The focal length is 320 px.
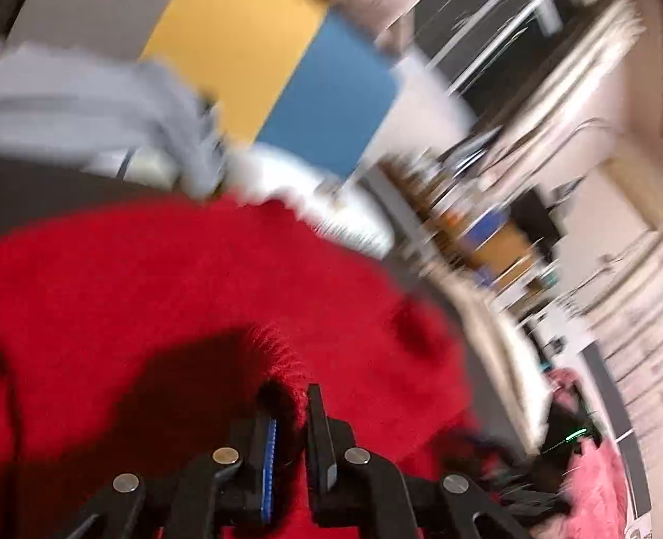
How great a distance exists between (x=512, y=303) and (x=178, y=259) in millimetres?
2617

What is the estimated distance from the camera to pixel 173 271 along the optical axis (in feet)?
0.699

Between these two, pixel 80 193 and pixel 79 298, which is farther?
pixel 80 193

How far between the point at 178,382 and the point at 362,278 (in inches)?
10.06

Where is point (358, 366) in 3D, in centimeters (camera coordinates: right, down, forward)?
(2.5, 8.4, 27.4)

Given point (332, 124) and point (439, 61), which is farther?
point (439, 61)

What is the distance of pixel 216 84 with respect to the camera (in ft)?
2.172

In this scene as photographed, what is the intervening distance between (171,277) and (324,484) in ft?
0.618

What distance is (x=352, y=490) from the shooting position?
0.064 m

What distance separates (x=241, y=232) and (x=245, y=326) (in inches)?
4.28

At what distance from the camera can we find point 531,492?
0.647ft

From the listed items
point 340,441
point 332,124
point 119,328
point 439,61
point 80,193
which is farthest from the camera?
point 439,61

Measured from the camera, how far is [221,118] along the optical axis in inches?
28.57

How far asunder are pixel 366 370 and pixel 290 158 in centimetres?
77.6

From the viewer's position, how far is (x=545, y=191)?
80.60 inches

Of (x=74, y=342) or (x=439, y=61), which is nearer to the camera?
(x=74, y=342)

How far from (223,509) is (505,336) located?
0.791m

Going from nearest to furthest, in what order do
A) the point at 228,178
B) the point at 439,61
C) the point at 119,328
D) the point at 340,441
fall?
the point at 340,441 → the point at 119,328 → the point at 228,178 → the point at 439,61

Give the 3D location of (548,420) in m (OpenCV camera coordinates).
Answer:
(0.237, 0.147, 0.255)

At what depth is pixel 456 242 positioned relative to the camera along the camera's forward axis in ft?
3.986

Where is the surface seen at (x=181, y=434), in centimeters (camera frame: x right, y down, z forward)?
(-7.9, 8.8, 14.2)

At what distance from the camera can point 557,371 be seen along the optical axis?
2.018m

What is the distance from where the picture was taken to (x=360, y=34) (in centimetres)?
78.6
